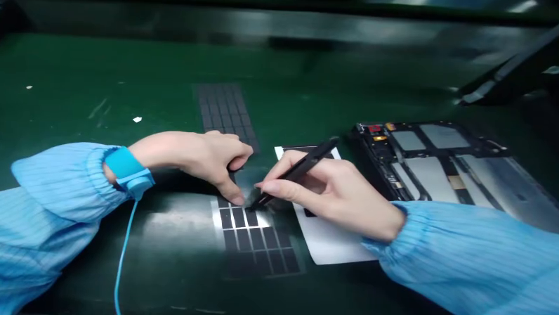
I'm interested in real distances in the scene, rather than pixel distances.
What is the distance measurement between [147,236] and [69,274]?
0.245 feet

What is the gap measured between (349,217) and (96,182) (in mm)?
173

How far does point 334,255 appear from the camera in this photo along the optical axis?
0.216m

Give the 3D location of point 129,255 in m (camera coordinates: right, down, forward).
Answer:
(-0.129, 0.117, 0.159)

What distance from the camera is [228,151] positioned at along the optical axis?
0.624 feet

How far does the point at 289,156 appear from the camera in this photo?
0.193 meters

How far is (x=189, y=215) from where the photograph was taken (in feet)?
0.640

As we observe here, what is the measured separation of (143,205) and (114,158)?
93mm

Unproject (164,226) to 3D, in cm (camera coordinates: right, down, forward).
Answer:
(-10.7, 8.8, 18.3)

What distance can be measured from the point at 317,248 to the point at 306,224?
2.9 centimetres

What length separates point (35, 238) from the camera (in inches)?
3.52

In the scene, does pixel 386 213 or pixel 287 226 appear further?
pixel 287 226

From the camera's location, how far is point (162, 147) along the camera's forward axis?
0.137 metres

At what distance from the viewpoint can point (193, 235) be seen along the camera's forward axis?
0.611ft

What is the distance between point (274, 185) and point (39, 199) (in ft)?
0.525

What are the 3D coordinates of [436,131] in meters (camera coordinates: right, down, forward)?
(0.168, -0.038, 0.325)

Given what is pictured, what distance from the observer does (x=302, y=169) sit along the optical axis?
0.601 feet

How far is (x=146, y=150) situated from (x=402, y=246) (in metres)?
0.194

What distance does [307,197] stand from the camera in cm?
17.8
